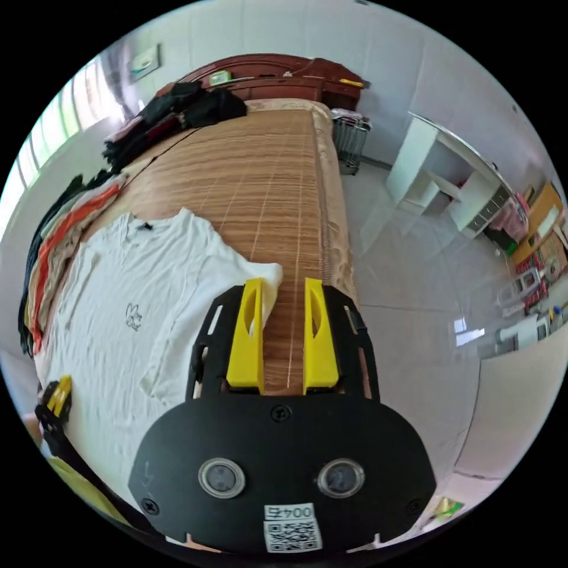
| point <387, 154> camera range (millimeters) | 1273 |
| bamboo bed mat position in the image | <266, 178> |
